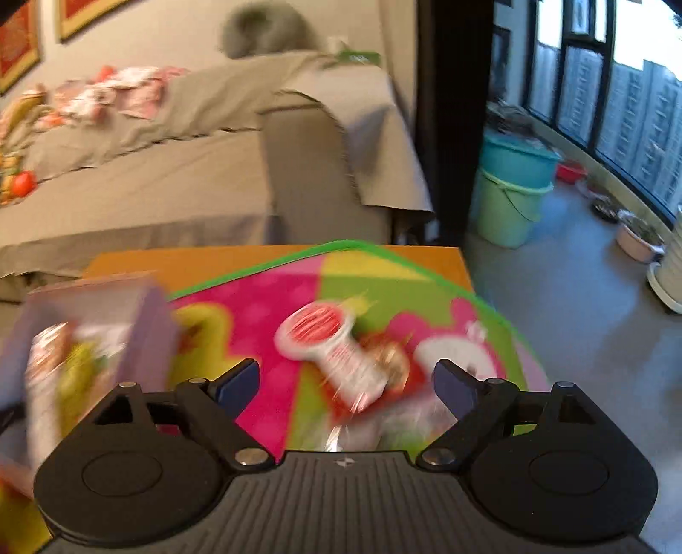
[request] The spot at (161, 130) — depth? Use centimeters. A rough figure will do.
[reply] 101 cm.
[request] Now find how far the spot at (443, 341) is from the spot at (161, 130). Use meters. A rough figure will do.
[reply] 1.31 m.
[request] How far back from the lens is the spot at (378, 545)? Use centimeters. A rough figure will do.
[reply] 4 cm.
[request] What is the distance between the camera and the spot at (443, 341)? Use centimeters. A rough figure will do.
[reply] 25 cm.
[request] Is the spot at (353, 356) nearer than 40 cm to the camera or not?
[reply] Yes.
